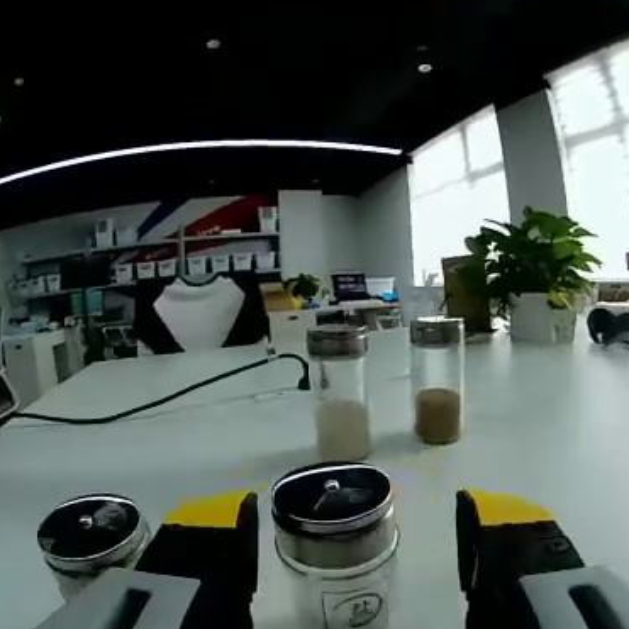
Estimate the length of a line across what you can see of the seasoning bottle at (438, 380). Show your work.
Real size ≈ 4.8 cm
Opposite edges: (412, 380), (462, 380)
Size in pixels = 462 − 412 = 50 px
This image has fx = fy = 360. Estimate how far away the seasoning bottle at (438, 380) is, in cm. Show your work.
Depth = focal length × real size / size in pixels = 360 × 4.8 / 50 = 34.6 cm
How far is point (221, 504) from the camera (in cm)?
9.3
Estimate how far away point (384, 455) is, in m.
0.32
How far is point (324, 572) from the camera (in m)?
0.10
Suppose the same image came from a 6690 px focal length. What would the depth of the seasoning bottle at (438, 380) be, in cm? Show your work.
Depth = focal length × real size / size in pixels = 6690 × 4.8 / 50 = 642.2 cm
